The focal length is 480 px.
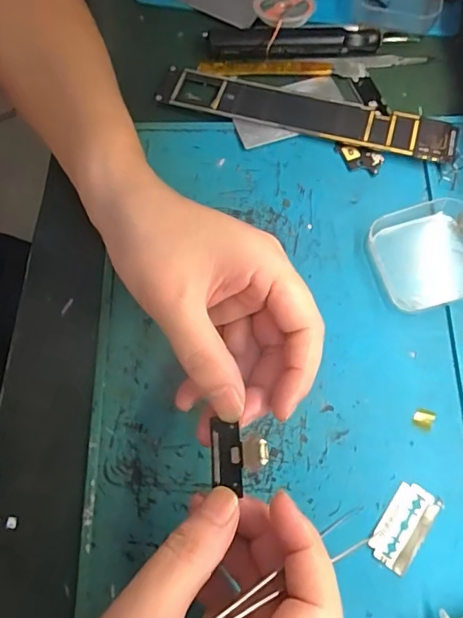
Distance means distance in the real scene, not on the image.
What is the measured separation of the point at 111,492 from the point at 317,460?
0.369 feet

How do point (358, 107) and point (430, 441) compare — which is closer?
point (430, 441)

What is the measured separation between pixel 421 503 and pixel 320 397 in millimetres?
73

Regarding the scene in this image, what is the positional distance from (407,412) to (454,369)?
0.038 meters

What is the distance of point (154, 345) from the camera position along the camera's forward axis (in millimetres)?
284

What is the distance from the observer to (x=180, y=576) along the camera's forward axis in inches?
6.96

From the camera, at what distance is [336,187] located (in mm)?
312

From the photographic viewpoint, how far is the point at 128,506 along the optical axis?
0.253m

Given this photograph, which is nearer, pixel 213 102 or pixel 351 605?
pixel 351 605

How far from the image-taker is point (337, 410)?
0.270m

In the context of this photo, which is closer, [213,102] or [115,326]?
[115,326]

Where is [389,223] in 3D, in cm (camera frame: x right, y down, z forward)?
(9.7, -5.3, 29.4)

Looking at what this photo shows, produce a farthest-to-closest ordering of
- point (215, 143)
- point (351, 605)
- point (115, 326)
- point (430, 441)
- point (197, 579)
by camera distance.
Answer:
point (215, 143)
point (115, 326)
point (430, 441)
point (351, 605)
point (197, 579)

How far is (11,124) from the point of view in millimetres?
1179

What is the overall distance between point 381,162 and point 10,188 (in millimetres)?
1122

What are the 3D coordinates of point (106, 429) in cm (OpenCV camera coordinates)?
(-6.9, 6.7, 26.5)

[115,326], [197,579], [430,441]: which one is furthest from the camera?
[115,326]

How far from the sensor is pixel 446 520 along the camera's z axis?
0.249m

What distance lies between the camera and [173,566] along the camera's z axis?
17.8 cm

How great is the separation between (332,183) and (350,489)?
0.613ft

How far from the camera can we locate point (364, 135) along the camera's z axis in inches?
12.54

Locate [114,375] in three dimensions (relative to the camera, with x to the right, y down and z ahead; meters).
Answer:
(-0.067, 0.038, 0.276)
